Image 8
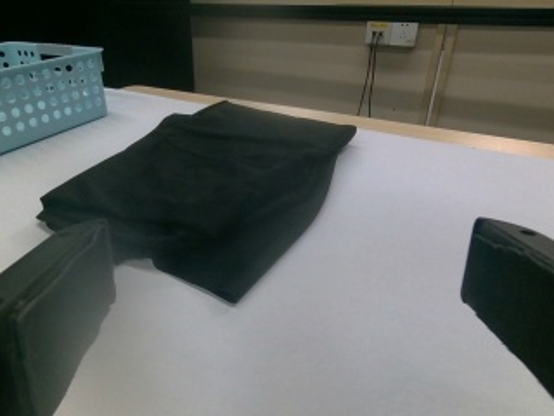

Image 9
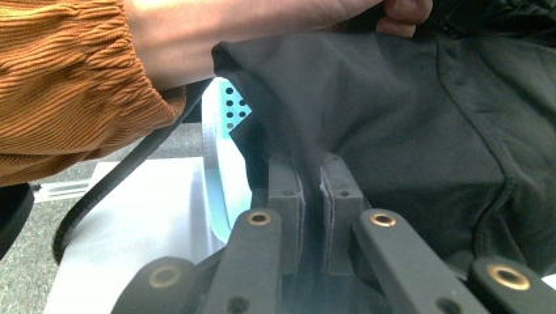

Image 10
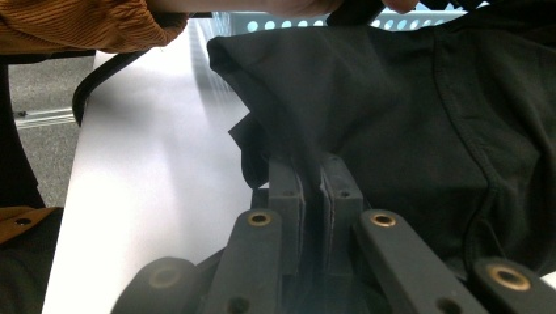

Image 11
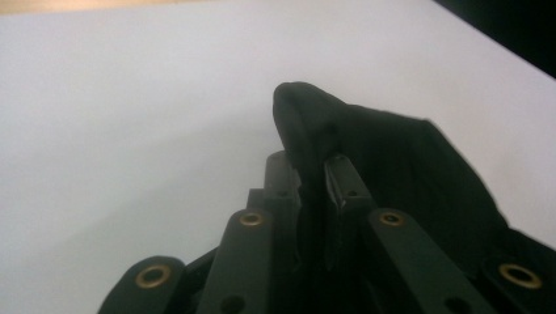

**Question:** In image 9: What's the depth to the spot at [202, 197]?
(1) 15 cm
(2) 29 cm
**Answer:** 2

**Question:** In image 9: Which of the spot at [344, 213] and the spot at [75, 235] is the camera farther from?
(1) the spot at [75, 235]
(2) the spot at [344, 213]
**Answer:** 1

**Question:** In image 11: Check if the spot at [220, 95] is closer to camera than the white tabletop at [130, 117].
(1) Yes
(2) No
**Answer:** 2

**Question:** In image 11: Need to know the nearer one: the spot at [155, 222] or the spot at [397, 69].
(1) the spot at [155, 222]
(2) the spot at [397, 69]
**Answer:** 1

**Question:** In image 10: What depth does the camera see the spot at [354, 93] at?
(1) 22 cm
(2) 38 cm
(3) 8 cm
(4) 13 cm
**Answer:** 4

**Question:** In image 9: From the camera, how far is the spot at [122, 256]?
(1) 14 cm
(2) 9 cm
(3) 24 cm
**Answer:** 3

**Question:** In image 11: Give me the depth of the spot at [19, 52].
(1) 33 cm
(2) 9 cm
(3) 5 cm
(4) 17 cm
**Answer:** 4

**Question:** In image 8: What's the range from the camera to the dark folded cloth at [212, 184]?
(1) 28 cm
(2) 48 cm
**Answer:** 1

